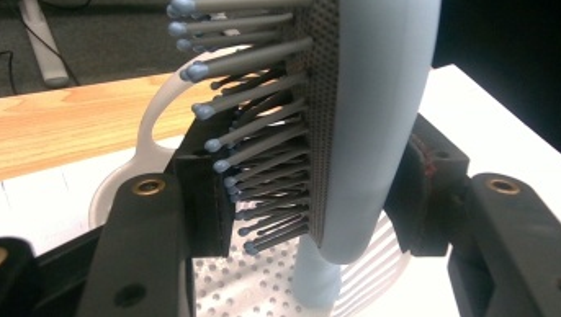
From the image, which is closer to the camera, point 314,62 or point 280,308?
point 314,62

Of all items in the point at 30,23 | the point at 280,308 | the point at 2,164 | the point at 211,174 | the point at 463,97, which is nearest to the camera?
the point at 211,174

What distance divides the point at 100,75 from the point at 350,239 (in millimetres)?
1353

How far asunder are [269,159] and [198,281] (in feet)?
0.49

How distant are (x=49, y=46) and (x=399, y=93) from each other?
145.5 cm

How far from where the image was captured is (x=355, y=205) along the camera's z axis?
8.6 centimetres

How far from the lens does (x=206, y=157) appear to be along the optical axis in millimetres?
82

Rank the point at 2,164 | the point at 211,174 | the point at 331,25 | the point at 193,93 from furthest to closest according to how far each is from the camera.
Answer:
the point at 193,93, the point at 2,164, the point at 211,174, the point at 331,25

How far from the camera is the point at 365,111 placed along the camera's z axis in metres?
0.07

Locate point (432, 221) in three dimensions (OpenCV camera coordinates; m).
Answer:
(0.037, 0.015, 0.085)

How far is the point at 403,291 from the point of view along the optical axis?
24.7 cm

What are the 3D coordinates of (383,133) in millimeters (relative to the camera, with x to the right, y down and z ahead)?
(21, -5, 70)

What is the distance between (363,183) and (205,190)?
0.120ft

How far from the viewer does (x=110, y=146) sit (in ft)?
0.92

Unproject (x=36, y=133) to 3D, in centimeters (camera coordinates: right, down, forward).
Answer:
(-18.5, -1.9, 27.2)

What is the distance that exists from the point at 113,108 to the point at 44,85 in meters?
1.06

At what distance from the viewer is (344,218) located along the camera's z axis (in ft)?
0.29

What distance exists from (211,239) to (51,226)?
0.17 metres

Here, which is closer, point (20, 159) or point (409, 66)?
point (409, 66)

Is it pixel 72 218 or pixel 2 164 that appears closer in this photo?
pixel 72 218

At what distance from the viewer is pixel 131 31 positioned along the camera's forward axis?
1.45m

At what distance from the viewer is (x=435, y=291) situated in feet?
0.84

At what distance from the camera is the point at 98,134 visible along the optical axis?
286 millimetres
